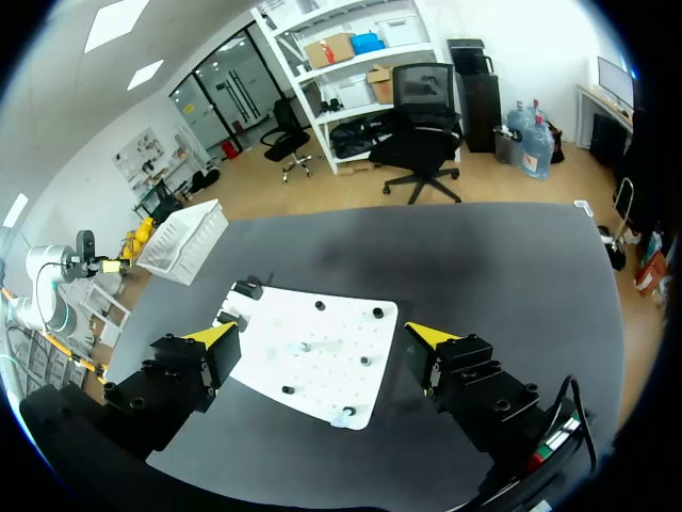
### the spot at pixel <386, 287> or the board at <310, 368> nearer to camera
the board at <310, 368>

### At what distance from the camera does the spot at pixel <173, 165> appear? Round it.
~13 feet

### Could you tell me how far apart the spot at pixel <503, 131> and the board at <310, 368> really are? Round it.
~7 feet

